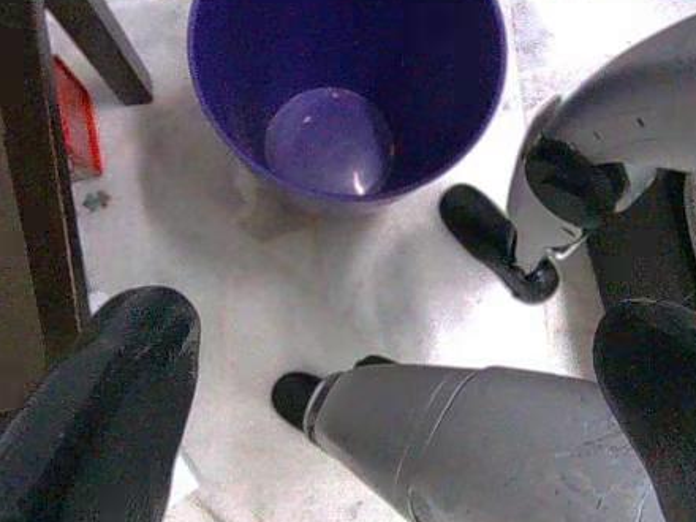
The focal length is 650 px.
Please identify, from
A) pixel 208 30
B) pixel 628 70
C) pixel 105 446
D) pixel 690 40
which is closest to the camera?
pixel 105 446

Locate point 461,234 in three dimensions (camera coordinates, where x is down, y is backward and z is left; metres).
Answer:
(-0.030, -0.776, -0.137)

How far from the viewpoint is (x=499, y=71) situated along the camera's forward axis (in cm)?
55.0

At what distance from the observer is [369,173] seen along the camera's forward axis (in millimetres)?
790

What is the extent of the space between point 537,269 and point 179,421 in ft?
2.11

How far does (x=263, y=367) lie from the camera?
75.1 centimetres

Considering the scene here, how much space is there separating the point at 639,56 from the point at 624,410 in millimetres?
341

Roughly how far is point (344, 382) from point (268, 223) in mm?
412

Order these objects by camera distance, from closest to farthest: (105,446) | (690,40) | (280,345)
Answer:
(105,446) < (690,40) < (280,345)

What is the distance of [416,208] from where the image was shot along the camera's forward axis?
0.80 meters

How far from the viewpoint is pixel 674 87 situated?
0.34m

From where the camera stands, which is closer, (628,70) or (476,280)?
(628,70)

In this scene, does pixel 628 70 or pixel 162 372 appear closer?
pixel 162 372

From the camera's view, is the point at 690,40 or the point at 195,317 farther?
the point at 690,40

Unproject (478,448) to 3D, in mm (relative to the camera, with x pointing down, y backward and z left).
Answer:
(69, -232, -48)

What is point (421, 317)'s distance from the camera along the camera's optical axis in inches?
30.57

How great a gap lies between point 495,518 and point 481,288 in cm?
59.4

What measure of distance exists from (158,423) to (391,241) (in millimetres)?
711

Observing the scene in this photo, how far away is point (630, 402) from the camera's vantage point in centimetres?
9.5

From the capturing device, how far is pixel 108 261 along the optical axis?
2.476ft

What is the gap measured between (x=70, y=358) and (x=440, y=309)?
721mm

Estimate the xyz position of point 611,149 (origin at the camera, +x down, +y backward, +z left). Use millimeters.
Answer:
(-74, -428, -176)

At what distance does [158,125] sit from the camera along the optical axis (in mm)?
786
